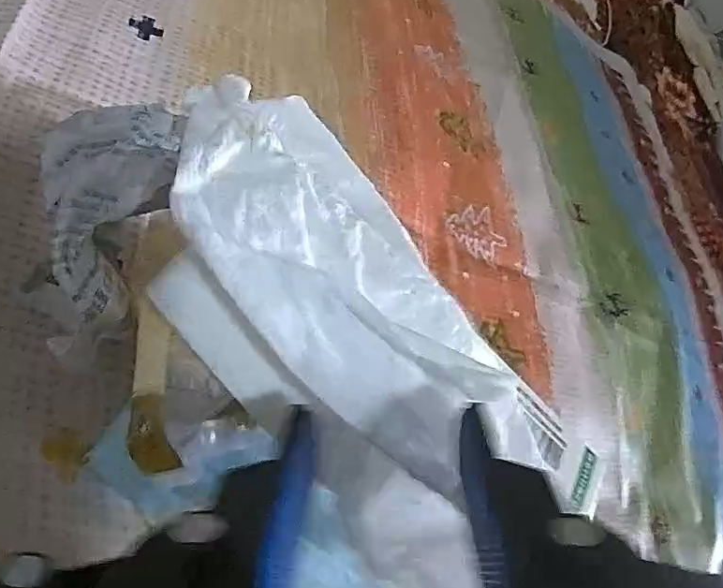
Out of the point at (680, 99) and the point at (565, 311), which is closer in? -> The point at (565, 311).
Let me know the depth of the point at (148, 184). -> 11.9cm.
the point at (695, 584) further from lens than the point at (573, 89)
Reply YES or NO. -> NO.
